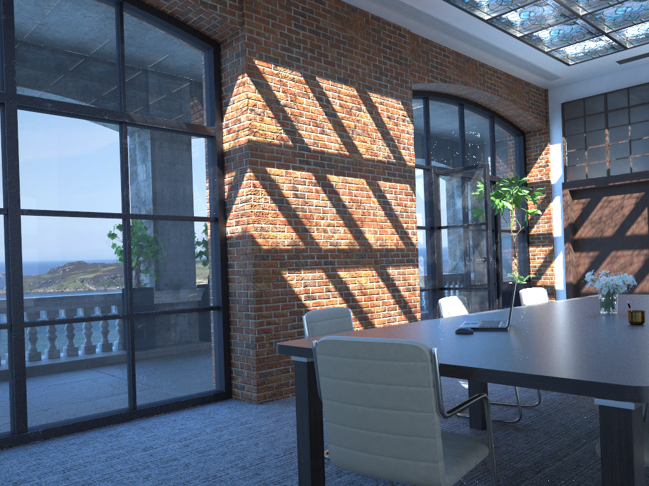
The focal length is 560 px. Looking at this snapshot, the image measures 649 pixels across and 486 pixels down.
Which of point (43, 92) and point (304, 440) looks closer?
point (304, 440)

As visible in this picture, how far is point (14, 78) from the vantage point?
13.4 feet

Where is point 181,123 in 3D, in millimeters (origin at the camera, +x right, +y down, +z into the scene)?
(-1278, -1269, 5023)

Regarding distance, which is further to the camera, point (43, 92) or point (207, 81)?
point (207, 81)

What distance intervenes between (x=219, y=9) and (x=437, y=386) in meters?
4.12

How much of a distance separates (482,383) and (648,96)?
20.7ft

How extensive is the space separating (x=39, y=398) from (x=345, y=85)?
4.09 m

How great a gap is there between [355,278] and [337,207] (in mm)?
777

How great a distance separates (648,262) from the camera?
8.24 metres

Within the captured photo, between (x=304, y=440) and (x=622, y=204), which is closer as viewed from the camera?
(x=304, y=440)

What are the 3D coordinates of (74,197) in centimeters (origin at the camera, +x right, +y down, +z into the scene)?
(-197, -53, 443)

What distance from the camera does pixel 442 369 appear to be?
7.15 feet

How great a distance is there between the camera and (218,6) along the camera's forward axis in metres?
4.87

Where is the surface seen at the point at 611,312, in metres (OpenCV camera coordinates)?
(1.99, 0.33, 3.89)

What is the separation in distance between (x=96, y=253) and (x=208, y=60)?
7.00 feet

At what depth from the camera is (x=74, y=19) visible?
4.47m

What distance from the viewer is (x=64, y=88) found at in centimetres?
440

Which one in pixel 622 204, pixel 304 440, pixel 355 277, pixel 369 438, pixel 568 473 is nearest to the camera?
pixel 369 438

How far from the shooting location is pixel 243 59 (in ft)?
16.5

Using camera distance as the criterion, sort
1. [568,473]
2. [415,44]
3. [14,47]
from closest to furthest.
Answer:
1. [568,473]
2. [14,47]
3. [415,44]

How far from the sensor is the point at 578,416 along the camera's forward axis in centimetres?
426

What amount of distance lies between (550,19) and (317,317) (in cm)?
511

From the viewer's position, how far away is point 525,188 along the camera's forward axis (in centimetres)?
802
